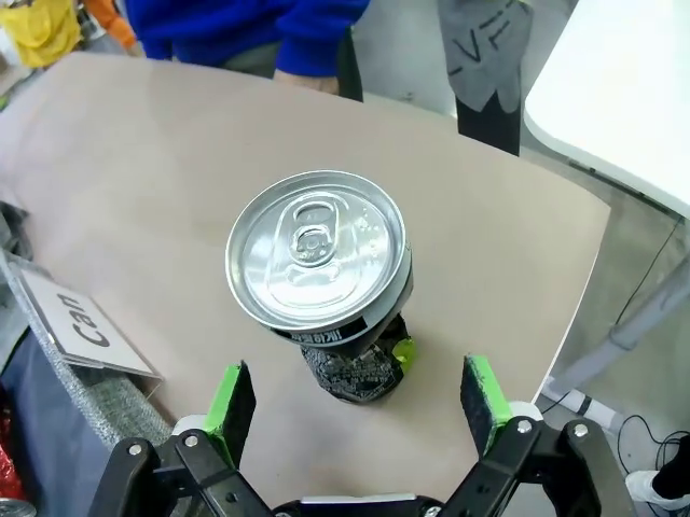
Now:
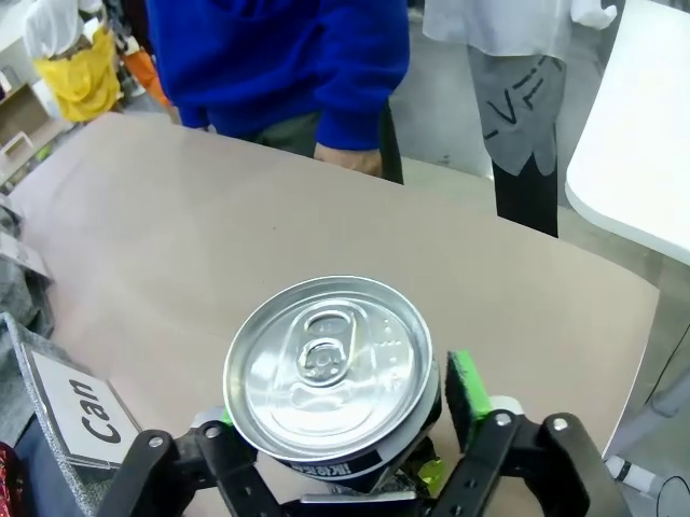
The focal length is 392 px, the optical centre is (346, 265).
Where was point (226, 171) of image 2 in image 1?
[200, 96]
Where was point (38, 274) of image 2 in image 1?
[13, 208]
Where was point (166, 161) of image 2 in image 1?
[138, 90]
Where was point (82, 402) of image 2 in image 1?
[71, 312]
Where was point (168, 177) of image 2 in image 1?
[141, 105]
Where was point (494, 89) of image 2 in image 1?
[460, 29]
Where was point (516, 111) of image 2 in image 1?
[481, 50]
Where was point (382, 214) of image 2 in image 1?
[352, 130]
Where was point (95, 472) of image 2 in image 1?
[89, 371]
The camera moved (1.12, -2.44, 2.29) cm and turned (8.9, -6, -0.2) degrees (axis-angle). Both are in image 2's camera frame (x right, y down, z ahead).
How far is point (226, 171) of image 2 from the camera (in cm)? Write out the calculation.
Same point in image 1: (200, 96)
Lens distortion: too large to triangulate
Depth ≈ 43.6 cm
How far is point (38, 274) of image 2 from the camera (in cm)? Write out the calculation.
Same point in image 1: (13, 208)
Lens distortion: too large to triangulate
Depth ≈ 38.3 cm
